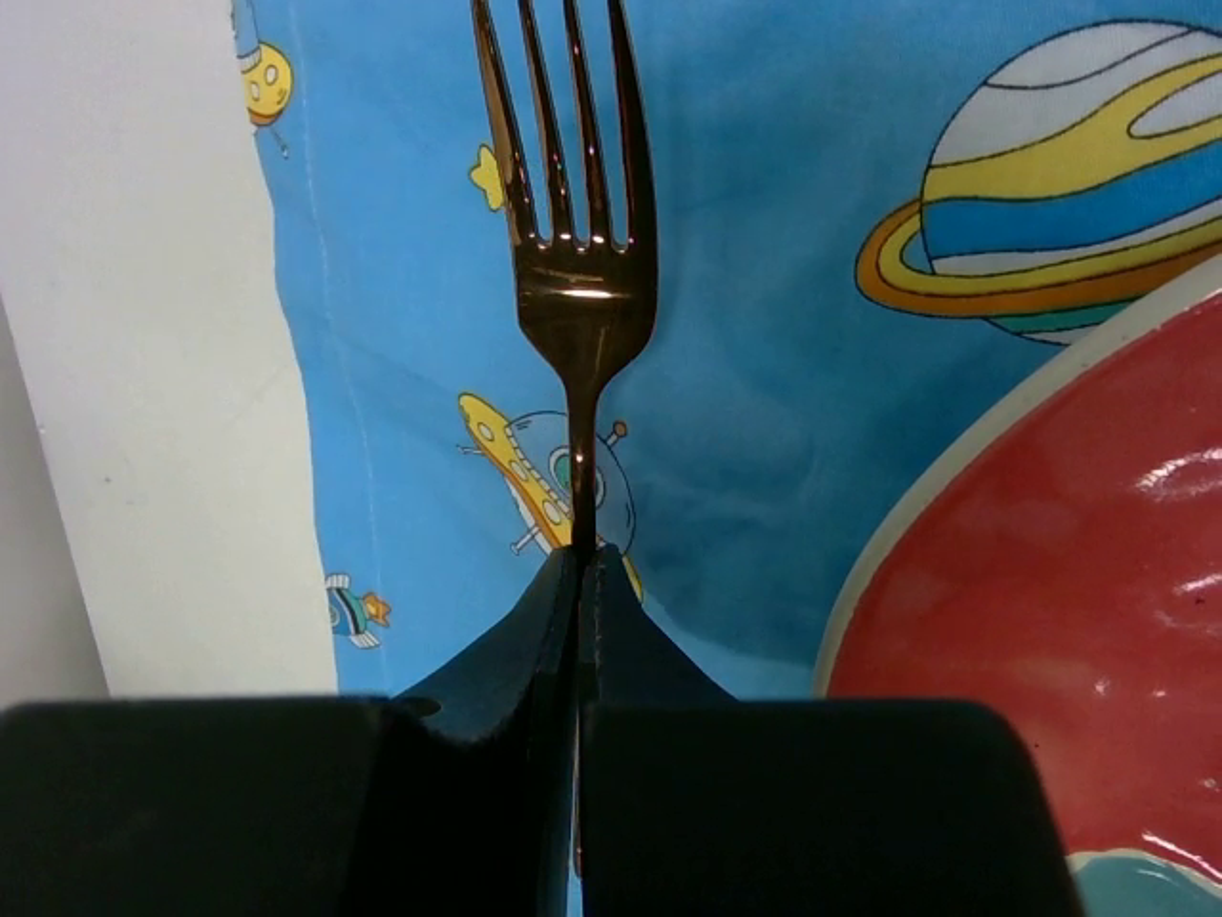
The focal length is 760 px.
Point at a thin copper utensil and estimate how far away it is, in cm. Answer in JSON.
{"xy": [587, 291], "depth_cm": 12.1}
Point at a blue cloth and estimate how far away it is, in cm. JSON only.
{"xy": [837, 335], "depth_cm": 11.6}
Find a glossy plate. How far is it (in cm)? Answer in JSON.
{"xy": [1041, 581], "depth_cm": 10.3}
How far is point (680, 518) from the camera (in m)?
0.144
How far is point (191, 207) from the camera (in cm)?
22.4
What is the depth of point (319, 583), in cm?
25.6
